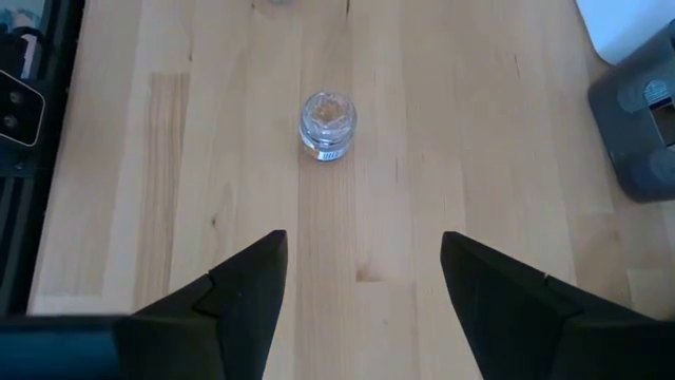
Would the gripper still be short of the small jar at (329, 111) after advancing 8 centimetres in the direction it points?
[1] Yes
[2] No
1
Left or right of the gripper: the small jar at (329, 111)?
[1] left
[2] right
1
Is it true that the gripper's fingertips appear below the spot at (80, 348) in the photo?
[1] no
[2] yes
1
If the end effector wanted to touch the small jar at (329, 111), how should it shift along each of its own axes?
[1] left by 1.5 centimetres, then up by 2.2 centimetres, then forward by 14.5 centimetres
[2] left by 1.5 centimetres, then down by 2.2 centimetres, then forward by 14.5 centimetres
1
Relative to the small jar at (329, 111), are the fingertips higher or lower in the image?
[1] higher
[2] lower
2
